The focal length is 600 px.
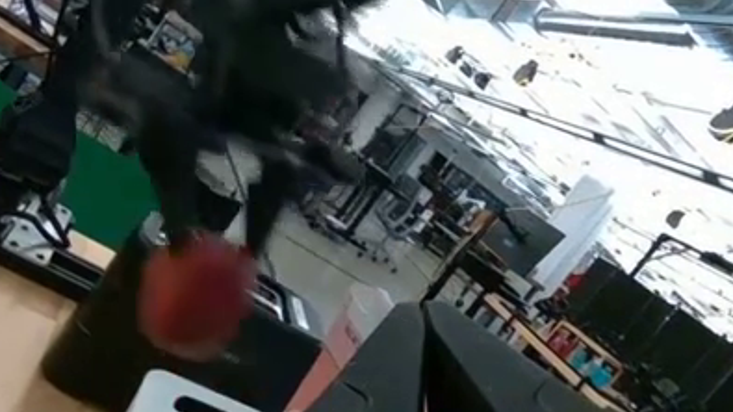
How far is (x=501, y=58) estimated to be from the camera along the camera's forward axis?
4973mm

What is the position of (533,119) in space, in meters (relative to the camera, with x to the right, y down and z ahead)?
(1.329, -0.683, 4.866)

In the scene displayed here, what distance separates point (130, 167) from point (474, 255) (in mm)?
2396

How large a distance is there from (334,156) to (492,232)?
336.1cm

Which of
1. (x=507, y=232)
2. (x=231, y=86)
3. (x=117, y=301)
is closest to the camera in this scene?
(x=231, y=86)

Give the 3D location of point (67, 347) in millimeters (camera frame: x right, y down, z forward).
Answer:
(-275, 131, 542)

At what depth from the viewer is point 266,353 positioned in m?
0.590

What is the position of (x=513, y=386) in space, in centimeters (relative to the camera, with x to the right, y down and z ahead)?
(1.8, 2.2, 7.2)

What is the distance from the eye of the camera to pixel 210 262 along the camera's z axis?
35.5 cm

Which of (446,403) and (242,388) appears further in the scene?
(242,388)

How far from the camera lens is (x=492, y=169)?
495.7 cm

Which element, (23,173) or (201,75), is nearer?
(201,75)

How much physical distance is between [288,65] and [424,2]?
4.891 m

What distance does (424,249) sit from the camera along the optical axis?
16.046ft

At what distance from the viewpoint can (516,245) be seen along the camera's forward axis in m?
3.626

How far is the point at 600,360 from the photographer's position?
2999 mm

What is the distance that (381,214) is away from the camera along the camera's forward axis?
492.2cm

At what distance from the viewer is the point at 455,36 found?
16.292 ft

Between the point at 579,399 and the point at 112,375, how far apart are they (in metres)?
0.562

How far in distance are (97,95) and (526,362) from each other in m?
0.303

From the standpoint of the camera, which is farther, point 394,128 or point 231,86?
point 394,128

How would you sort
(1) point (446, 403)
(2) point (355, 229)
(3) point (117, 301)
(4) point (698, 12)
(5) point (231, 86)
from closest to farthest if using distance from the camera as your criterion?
(1) point (446, 403) → (5) point (231, 86) → (3) point (117, 301) → (4) point (698, 12) → (2) point (355, 229)

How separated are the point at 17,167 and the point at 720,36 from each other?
2.979 meters
